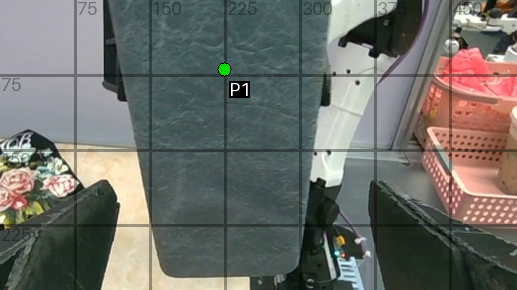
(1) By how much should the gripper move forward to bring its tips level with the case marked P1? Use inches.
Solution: 1.0 inches
